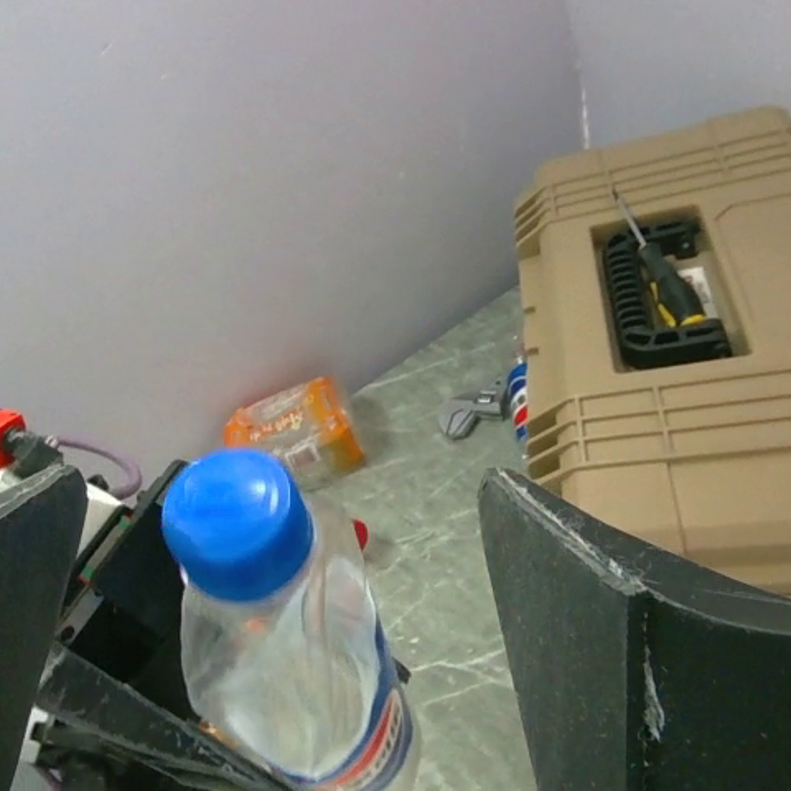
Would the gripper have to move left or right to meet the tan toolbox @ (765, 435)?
Right for the tan toolbox @ (765, 435).
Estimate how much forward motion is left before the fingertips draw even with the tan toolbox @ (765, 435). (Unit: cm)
15.4 cm.
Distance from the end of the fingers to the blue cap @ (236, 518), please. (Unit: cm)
It's 1.2 cm.
